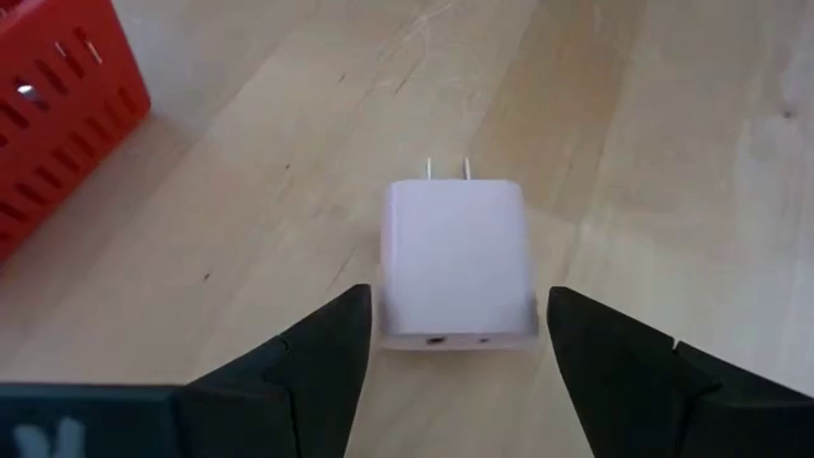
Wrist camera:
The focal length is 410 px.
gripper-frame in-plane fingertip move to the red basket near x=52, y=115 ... Left 11.6 cm, up 4.7 cm.
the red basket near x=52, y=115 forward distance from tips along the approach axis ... 2.9 cm.
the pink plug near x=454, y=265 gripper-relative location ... Right 0.2 cm, up 0.9 cm, forward 0.5 cm.
